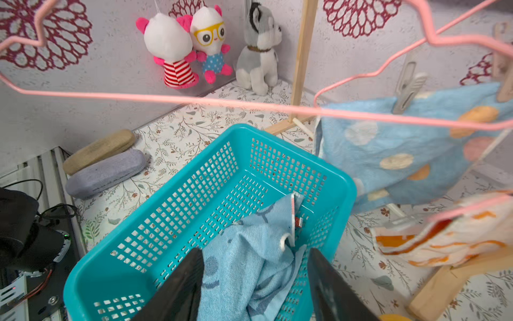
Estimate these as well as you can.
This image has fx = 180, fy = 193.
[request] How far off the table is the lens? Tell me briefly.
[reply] The lens's height over the table is 35.7 cm.
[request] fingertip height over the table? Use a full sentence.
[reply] To bring its tips level with the table, the hand must descend 25.2 cm.
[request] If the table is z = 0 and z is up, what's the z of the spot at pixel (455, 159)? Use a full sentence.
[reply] Relative to the table, the height of the spot at pixel (455, 159) is 12.8 cm.
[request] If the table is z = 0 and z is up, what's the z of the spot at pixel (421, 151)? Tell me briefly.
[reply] The spot at pixel (421, 151) is 14.9 cm above the table.
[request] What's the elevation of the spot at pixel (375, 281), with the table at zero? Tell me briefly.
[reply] The spot at pixel (375, 281) is 0.0 cm above the table.
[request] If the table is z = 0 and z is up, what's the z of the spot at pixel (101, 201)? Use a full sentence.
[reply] Measured up from the table, the spot at pixel (101, 201) is at 0.0 cm.
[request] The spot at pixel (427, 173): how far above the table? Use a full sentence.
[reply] Measured up from the table, the spot at pixel (427, 173) is at 9.4 cm.
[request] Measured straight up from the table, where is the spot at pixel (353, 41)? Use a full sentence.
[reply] Measured up from the table, the spot at pixel (353, 41) is at 16.0 cm.
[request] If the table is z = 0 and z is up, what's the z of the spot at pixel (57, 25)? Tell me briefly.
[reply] The spot at pixel (57, 25) is 24.4 cm above the table.
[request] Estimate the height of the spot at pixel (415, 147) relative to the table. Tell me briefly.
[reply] The spot at pixel (415, 147) is 15.7 cm above the table.
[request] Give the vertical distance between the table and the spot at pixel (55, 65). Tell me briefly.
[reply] The spot at pixel (55, 65) is 17.8 cm above the table.
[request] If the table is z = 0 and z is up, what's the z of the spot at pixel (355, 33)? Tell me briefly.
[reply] The spot at pixel (355, 33) is 17.8 cm above the table.
